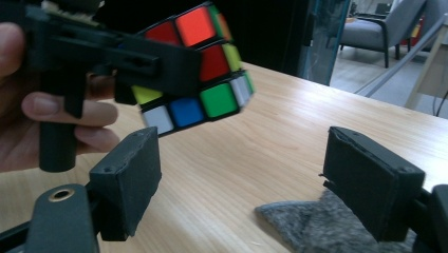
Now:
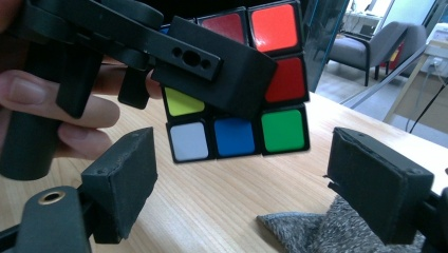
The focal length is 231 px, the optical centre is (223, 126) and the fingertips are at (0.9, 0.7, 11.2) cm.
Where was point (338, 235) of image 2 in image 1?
[327, 218]
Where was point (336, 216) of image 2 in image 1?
[327, 201]
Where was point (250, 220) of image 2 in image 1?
[249, 212]
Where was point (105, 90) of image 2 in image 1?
[101, 95]
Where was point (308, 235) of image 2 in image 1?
[303, 222]
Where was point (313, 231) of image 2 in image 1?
[308, 217]
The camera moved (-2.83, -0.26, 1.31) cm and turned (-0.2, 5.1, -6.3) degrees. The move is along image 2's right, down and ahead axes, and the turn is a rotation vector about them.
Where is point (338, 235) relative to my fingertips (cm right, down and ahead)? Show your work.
Match in image 1: (327, 218)
Lens distortion: small
With the camera's turn undone = (327, 218) rotated by (0.2, -5.1, 6.3) degrees = (293, 223)
Parallax in x = 293 - 338 = -45 px
Pixels from centre = 293 - 223 = 70 px
Depth = (focal length * move right - pixels from centre * move ahead) / parallax = (231 * (-2.83) - 70 * 1.31) / (-45) = (-653.73 - 91.7) / (-45) = -745.43 / (-45) = 16.6 cm
Right of the camera ≈ 8.4 cm
Down from the camera ≈ 8.0 cm
Offset = (right, down, depth) - fingertips = (8.4, 8.0, 16.6) - (0.9, 0.7, 11.2) = (7.5, 7.3, 5.4) cm
Between the fingers? no
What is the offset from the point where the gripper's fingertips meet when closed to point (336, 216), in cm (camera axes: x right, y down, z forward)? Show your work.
Match in image 1: (327, 201)
Lens distortion: small
With the camera's turn undone = (327, 201) rotated by (0.2, -5.1, 6.3) degrees = (295, 207)
Parallax in x = 295 - 336 = -41 px
Pixels from centre = 295 - 223 = 72 px
Depth = (focal length * move right - pixels from centre * move ahead) / parallax = (231 * (-2.83) - 72 * 1.31) / (-41) = (-653.73 - 94.32) / (-41) = -748.05 / (-41) = 18.2 cm
Right of the camera = (x - centre x) * depth / focal length = (336 - 223) * 18.2 / 231 = 8.9 cm
Down from the camera = (y - centre y) * depth / focal length = (216 - 126) * 18.2 / 231 = 7.1 cm
Offset = (right, down, depth) - fingertips = (8.9, 7.1, 18.2) - (0.9, 0.7, 11.2) = (8.0, 6.4, 7.0) cm
Between the fingers? no
